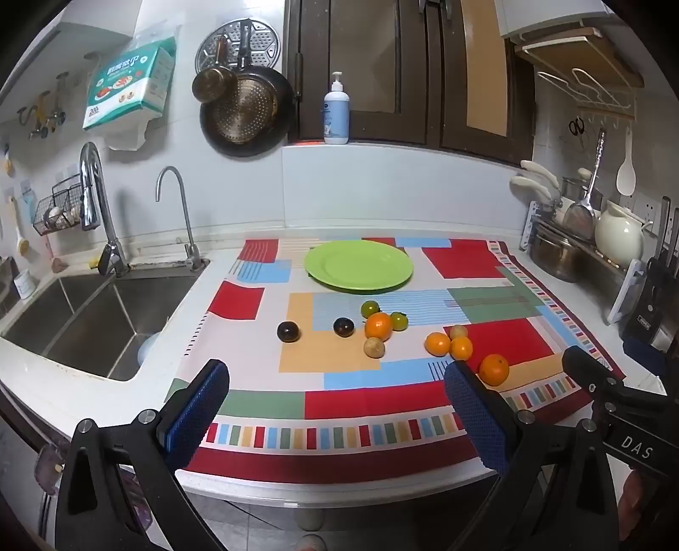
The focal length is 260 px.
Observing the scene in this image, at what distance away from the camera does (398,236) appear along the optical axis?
646 millimetres

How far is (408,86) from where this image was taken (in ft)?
1.661

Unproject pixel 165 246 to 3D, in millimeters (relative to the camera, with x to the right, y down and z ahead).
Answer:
(-481, -115, 614)

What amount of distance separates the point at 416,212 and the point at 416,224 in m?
0.029

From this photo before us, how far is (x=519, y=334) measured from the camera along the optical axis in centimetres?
35.4

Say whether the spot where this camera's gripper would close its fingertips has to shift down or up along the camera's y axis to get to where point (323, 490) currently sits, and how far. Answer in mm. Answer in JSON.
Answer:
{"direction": "down", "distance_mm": 146}

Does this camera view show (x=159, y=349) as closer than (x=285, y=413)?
No

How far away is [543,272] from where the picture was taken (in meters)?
0.554

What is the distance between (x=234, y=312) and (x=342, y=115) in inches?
18.95

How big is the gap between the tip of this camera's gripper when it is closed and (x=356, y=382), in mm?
181

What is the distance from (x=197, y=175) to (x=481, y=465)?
2.494ft

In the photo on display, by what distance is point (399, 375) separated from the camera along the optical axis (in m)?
0.300

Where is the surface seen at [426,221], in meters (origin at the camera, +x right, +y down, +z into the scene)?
(0.239, -0.176, 0.645)

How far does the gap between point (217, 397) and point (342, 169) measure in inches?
22.77

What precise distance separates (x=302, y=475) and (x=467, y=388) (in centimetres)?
19.0

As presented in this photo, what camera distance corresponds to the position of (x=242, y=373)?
29.7 cm

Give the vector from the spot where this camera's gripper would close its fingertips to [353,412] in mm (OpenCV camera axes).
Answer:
(18, 100, 126)

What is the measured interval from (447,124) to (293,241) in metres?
0.528

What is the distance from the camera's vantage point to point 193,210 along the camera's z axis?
0.589 metres

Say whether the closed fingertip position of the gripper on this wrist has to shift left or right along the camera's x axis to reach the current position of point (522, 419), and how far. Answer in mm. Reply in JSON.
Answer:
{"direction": "right", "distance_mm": 60}

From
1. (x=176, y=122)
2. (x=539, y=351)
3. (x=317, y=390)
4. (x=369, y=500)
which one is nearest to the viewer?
(x=369, y=500)

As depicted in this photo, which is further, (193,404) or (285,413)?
(285,413)

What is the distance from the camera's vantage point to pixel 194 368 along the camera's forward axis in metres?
0.285

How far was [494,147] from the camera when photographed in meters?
0.587

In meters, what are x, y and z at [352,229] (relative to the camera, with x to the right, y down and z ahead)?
(0.038, -0.143, 0.635)

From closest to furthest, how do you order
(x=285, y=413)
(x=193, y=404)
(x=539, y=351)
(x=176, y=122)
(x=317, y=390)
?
1. (x=193, y=404)
2. (x=285, y=413)
3. (x=317, y=390)
4. (x=539, y=351)
5. (x=176, y=122)

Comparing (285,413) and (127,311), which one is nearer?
(285,413)
